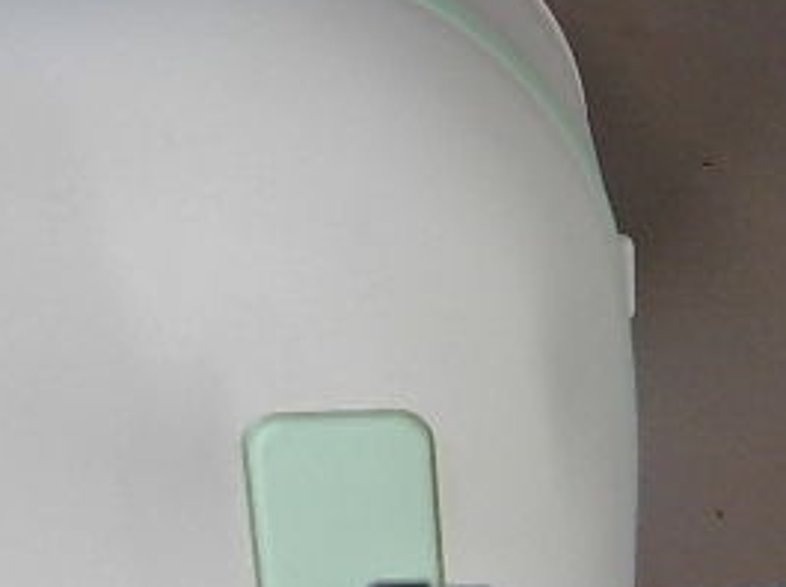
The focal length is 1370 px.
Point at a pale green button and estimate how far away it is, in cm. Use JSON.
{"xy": [339, 478], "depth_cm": 18.5}
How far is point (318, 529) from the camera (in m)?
0.187
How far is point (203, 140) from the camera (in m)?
0.177
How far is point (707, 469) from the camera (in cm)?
37.4
